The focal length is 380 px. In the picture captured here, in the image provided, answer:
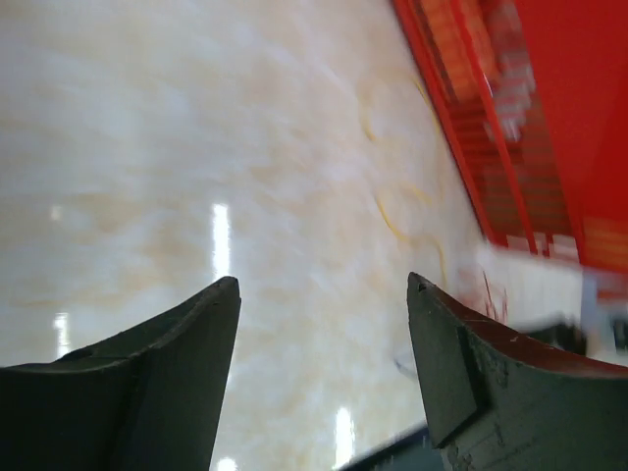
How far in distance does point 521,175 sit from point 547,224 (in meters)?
0.060

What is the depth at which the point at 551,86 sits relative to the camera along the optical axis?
0.970 feet

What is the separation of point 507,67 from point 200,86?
24.5 cm

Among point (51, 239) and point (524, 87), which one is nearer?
point (51, 239)

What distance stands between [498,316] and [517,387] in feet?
1.699

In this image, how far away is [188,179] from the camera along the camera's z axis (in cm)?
25.3

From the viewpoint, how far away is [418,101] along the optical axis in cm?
38.7

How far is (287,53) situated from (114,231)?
17.9cm

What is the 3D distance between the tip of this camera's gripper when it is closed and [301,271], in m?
0.166

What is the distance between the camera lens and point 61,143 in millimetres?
208

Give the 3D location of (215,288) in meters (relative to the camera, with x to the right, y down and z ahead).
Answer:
(-0.035, 0.018, 0.128)

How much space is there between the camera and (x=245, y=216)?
280 mm

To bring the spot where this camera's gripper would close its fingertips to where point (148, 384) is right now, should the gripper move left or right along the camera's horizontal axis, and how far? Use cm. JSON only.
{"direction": "left", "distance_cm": 3.4}

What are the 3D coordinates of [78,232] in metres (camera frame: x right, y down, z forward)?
(-0.137, -0.002, 0.217)

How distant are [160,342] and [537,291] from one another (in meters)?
0.638

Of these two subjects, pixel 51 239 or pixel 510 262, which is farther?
pixel 510 262

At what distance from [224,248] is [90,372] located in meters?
0.218

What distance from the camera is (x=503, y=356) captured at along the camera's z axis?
7.2 centimetres

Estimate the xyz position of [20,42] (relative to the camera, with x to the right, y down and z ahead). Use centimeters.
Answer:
(-15.3, -9.9, 19.5)

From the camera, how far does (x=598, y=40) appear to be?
25.5 cm

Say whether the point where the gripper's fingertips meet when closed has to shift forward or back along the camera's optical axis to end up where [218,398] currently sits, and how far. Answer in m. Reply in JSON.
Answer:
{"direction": "back", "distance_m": 0.029}

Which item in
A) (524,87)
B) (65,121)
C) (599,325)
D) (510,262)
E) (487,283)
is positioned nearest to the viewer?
(65,121)

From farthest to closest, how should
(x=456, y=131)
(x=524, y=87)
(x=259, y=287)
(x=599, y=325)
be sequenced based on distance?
(x=599, y=325), (x=456, y=131), (x=524, y=87), (x=259, y=287)

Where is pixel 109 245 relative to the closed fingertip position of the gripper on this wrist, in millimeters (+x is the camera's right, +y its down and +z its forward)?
(-126, -13, 78)

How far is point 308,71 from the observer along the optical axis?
30.4 cm

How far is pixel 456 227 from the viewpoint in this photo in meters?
0.446

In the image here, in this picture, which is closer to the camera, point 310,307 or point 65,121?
point 65,121
